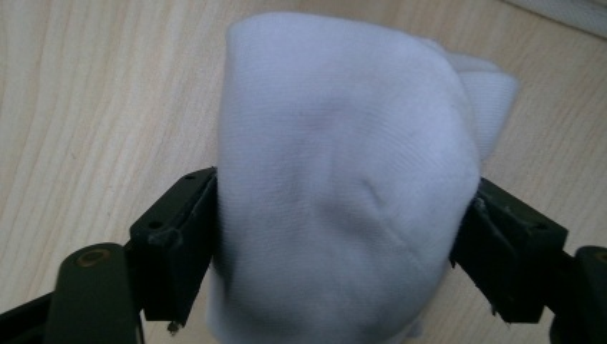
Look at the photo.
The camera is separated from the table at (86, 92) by 4.8 inches.
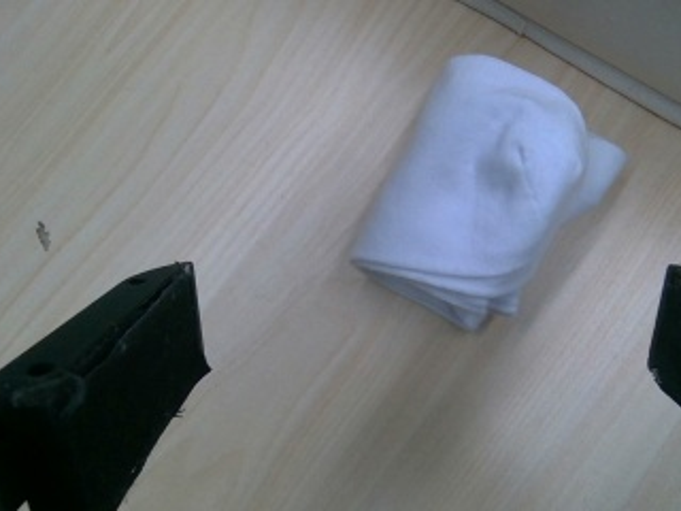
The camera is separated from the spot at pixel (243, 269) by 8.5 inches.
